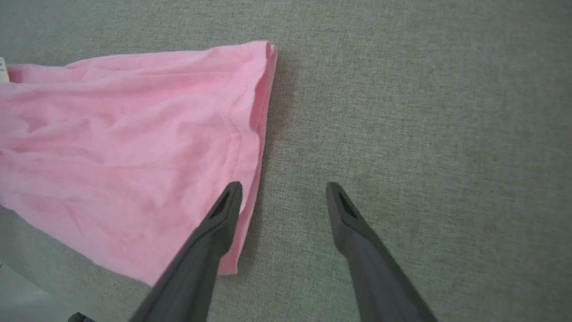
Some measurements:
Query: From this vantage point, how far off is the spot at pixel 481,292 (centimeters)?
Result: Relative to the camera, the spot at pixel 481,292 sits at a depth of 11.5 centimeters.
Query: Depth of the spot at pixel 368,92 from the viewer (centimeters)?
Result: The camera is separated from the spot at pixel 368,92 by 13.8 centimeters.
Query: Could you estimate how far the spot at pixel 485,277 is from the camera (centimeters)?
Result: The distance between the lens and the spot at pixel 485,277 is 11.5 centimeters.
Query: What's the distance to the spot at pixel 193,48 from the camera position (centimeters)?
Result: From where the picture was taken, the spot at pixel 193,48 is about 16.9 centimeters away.
